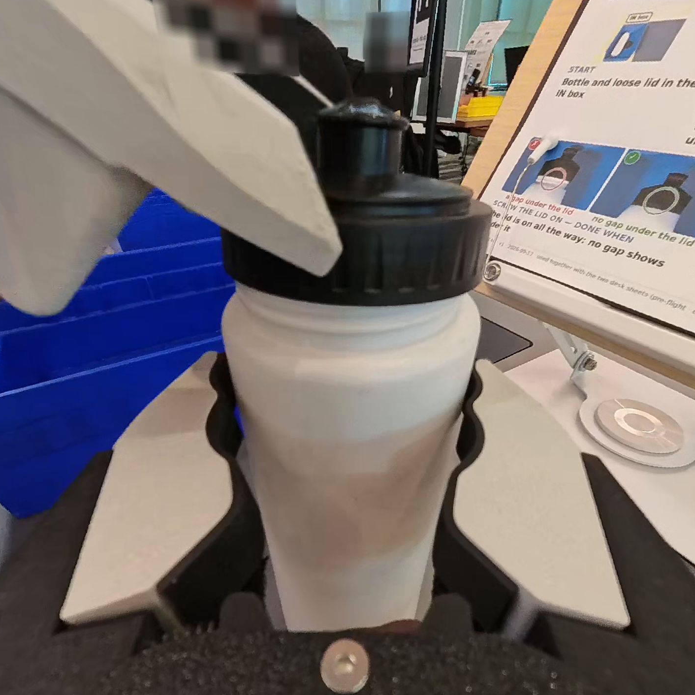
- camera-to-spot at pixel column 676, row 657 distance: 1.9 inches
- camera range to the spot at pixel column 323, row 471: 4.0 inches
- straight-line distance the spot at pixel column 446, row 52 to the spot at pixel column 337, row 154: 102.8 inches
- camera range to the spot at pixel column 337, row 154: 3.4 inches
